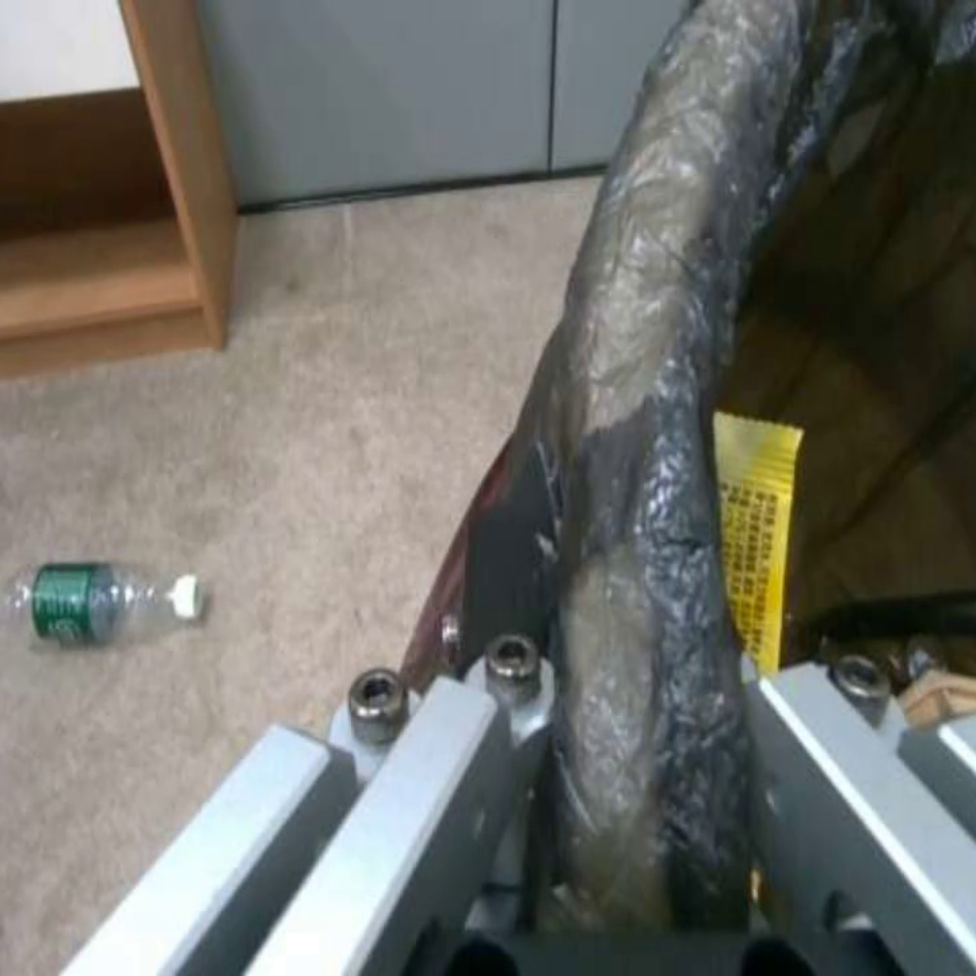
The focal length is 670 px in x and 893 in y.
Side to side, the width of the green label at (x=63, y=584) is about 5.5 centimeters.
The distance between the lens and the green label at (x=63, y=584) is 61.7 centimeters.
